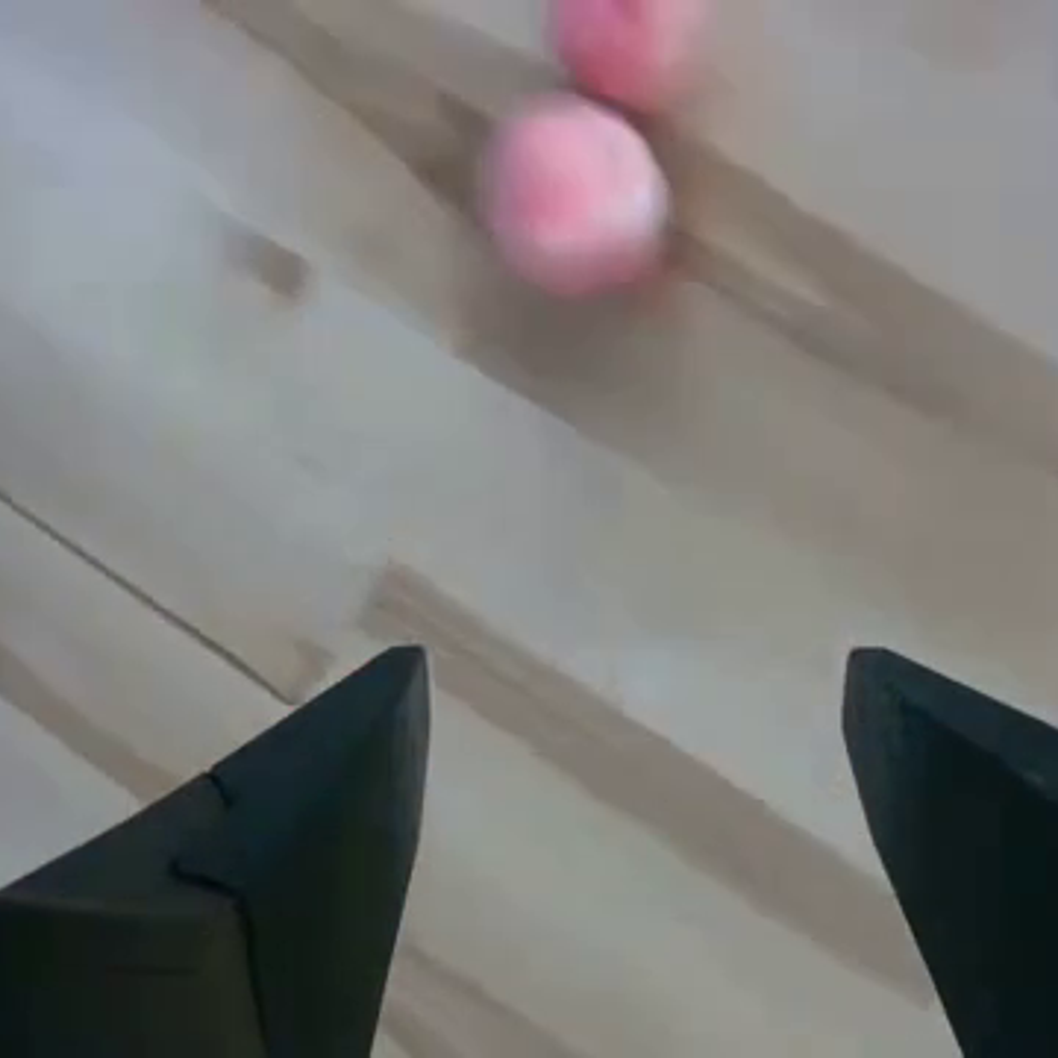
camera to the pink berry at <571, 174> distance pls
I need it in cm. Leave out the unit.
16
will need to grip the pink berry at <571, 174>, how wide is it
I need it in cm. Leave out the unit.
3
